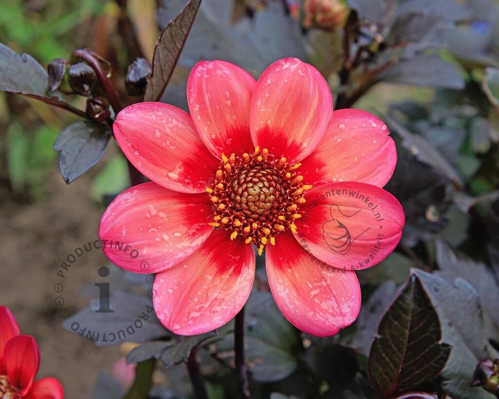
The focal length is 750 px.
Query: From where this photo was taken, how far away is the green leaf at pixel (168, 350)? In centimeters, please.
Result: 25.4 cm, roughly.
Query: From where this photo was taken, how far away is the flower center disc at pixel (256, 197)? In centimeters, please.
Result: 25.2 cm, roughly.
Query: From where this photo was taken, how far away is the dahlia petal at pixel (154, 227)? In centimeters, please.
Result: 22.9 cm, roughly.
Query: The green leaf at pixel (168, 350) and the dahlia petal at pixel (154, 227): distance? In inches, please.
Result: Best guess: 1.9 in.
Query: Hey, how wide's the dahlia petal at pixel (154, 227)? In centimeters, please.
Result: Somewhere near 2.7 cm.
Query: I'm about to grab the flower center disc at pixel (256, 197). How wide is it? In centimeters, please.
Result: It measures about 3.2 cm.
